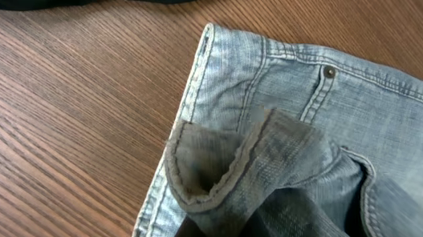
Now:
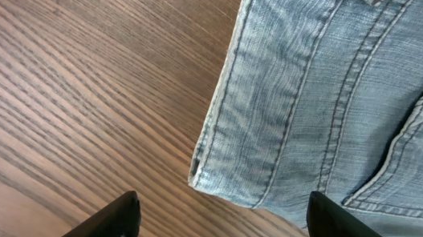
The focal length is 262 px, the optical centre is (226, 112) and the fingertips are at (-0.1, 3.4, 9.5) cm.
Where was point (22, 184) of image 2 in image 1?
out of view
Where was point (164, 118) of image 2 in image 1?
[86, 172]
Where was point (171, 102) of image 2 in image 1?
[94, 157]
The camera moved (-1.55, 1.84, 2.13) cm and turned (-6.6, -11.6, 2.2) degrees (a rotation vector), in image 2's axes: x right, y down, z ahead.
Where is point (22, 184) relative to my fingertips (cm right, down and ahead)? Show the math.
Same point in image 1: out of view, so can't triangulate
Depth by eye ≈ 18.6 cm
Right of the camera ≈ -14.7 cm
Down from the camera ≈ 5.2 cm
Offset = (right, down, depth) - fingertips = (-14.7, 5.2, 18.6) - (-0.1, 3.4, 9.5) = (-14.6, 1.8, 9.1) cm
Between the fingers? no
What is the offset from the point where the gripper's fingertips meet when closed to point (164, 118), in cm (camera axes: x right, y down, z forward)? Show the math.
Same point in image 1: (86, 172)
Lens distortion: small
Corrected for the turn = (86, 172) rotated by (6.6, 11.6, -2.2) degrees = (152, 141)
Shift in y = 141 - 118 = 23 px
Pixels from centre = 141 - 112 = 29 px
Depth = (focal length * move down - pixels from centre * move ahead) / shift = (262 * 1.84 - 29 * 2.13) / 23 = (482.08 - 61.77) / 23 = 420.31 / 23 = 18.3 cm
Right of the camera = (x - centre x) * depth / focal length = (164 - 226) * 18.3 / 262 = -4.3 cm
Down from the camera = (y - centre y) * depth / focal length = (118 - 112) * 18.3 / 262 = 0.4 cm
Offset = (right, down, depth) - fingertips = (-4.3, 0.4, 18.3) - (-0.1, 3.4, 9.5) = (-4.2, -3.0, 8.8) cm
Between the fingers? no
